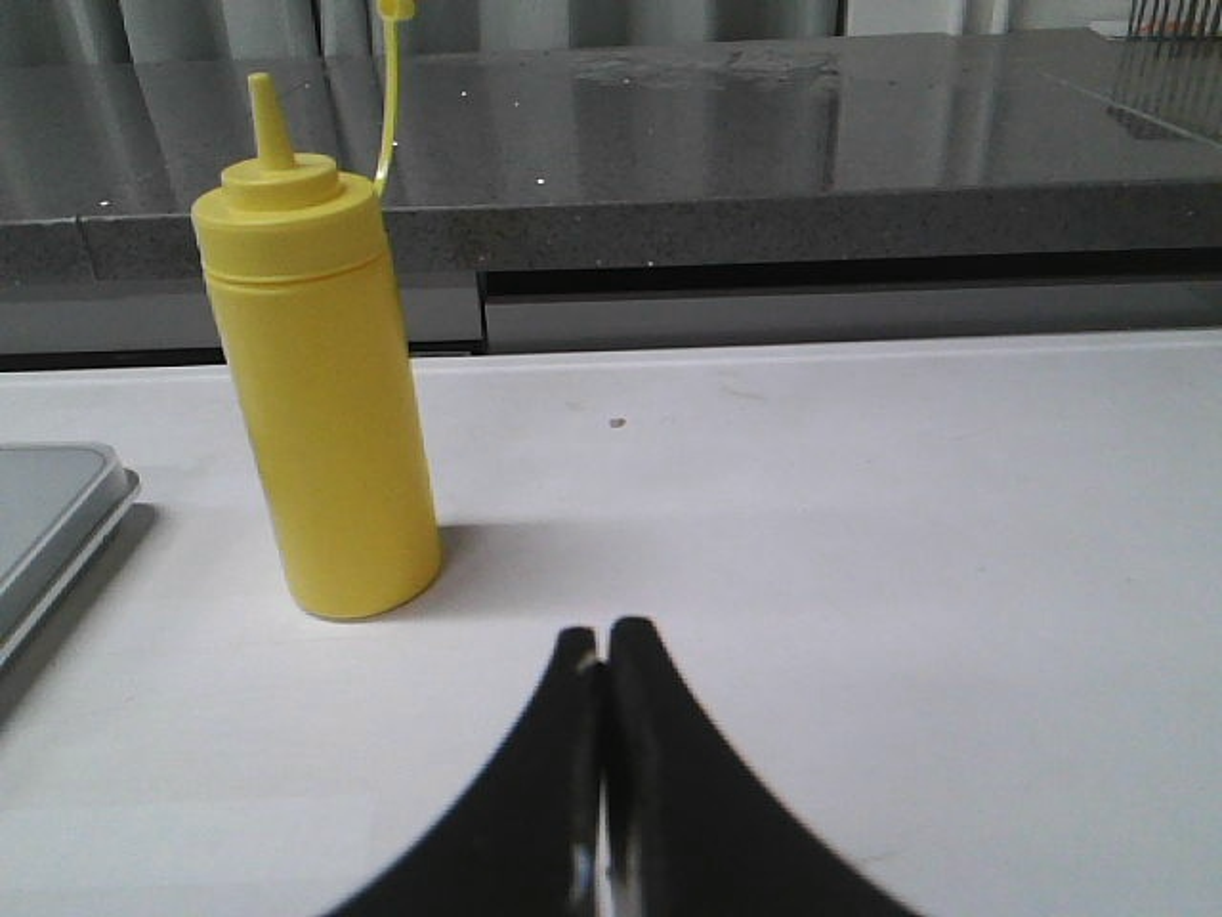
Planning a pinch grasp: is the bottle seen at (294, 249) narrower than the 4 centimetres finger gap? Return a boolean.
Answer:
false
